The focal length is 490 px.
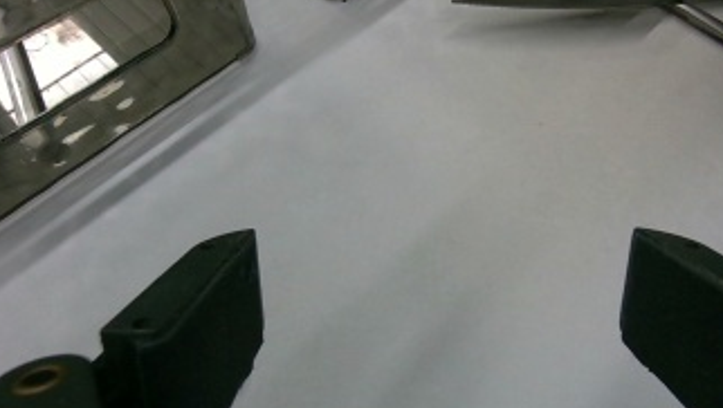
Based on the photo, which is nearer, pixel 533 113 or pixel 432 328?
pixel 432 328

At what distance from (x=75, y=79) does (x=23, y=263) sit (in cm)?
8.5

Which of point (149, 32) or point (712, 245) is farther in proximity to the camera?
point (149, 32)

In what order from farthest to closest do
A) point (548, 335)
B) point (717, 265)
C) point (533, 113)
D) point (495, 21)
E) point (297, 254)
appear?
1. point (495, 21)
2. point (533, 113)
3. point (297, 254)
4. point (548, 335)
5. point (717, 265)

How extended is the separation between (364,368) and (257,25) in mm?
172

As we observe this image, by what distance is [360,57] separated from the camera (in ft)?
0.773

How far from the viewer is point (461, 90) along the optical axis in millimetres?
224

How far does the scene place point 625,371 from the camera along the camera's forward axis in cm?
16.5

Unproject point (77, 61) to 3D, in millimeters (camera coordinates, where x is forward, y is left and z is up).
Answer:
(234, 128, 64)

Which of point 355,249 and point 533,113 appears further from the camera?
point 533,113

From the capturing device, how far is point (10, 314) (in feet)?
0.615

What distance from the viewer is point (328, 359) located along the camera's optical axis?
174 mm

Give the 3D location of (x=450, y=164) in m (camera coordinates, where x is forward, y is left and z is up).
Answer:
(0.207, -0.038, 0.017)

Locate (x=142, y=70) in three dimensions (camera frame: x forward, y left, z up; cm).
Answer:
(20.3, 8.6, 5.3)

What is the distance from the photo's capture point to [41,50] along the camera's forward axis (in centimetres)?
23.7

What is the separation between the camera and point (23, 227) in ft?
0.667

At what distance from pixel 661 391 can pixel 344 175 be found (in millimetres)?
145

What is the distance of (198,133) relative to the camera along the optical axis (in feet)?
0.722

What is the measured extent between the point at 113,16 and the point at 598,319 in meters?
0.257

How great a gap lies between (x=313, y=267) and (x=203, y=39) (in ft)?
0.352

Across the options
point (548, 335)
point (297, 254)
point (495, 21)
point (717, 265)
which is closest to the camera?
point (717, 265)

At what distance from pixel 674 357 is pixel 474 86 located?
0.547 ft

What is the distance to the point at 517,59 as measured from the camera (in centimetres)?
23.0
